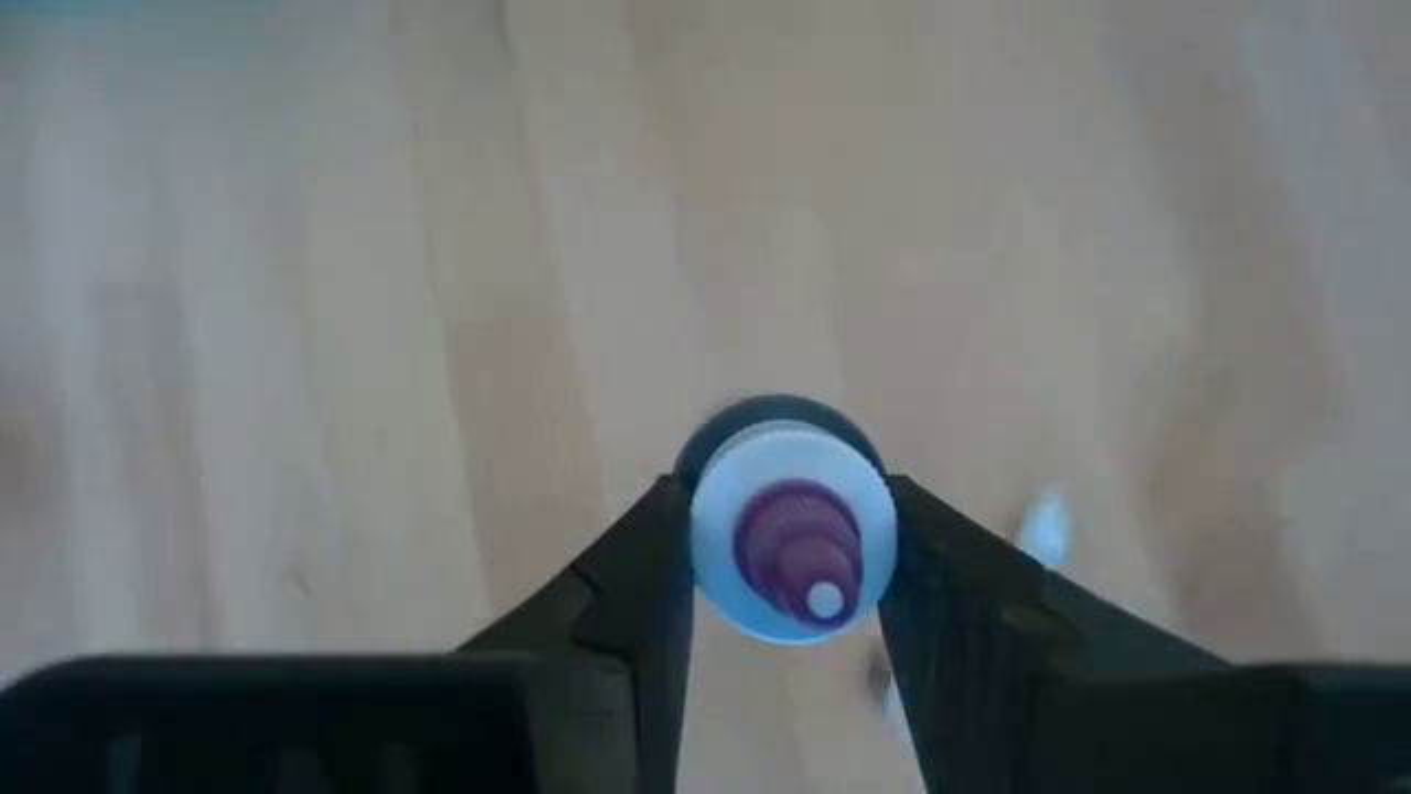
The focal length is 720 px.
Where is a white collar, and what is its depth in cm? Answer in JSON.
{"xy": [717, 541], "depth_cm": 9.5}
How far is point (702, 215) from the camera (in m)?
0.27
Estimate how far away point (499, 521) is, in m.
0.25
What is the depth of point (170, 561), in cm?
24.5
